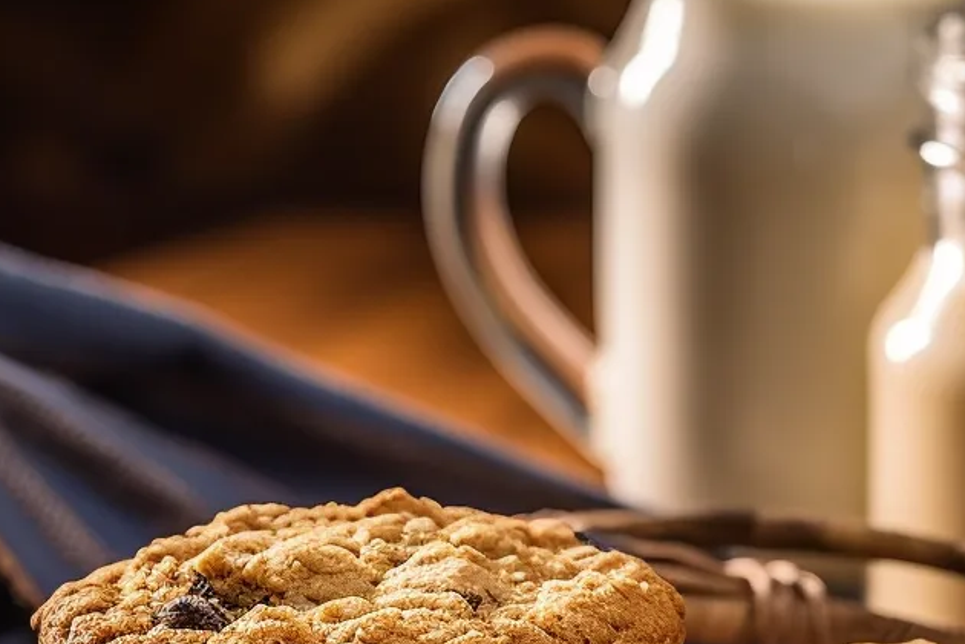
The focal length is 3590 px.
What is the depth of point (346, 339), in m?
0.85
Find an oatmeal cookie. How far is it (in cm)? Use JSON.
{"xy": [363, 621], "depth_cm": 41.5}
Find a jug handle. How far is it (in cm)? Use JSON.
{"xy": [487, 213], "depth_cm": 69.4}
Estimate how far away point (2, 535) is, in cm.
59.0
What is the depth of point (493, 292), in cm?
69.1
